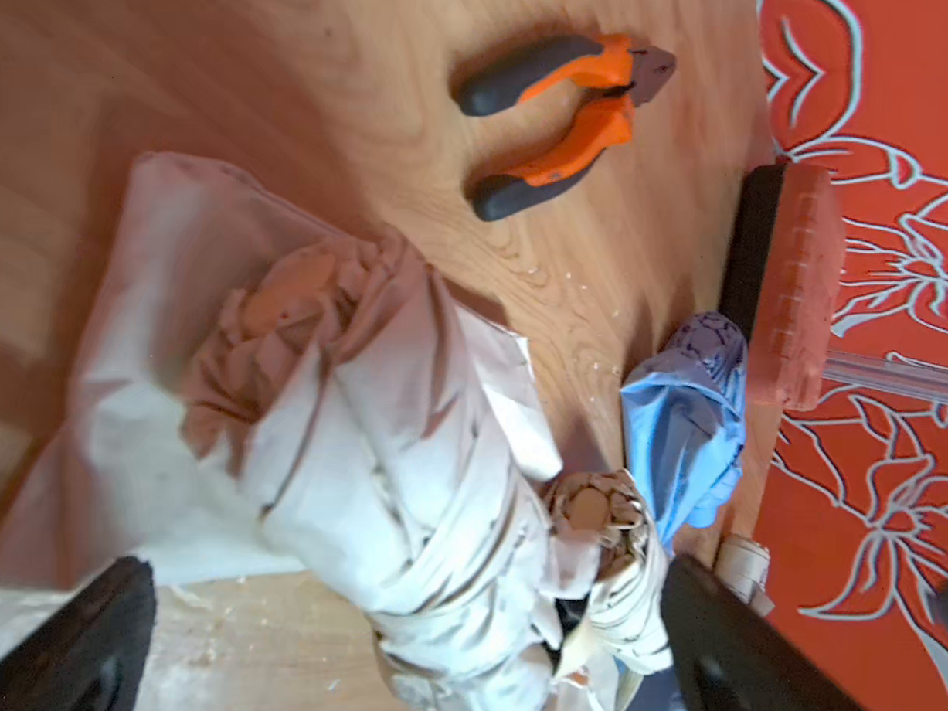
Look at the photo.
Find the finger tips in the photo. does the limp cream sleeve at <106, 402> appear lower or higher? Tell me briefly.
In the photo, the limp cream sleeve at <106, 402> appears higher than the finger tips.
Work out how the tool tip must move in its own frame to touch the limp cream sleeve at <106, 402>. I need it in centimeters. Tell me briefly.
Roughly 5.7 cm left, 2.5 cm up and 1.7 cm forward.
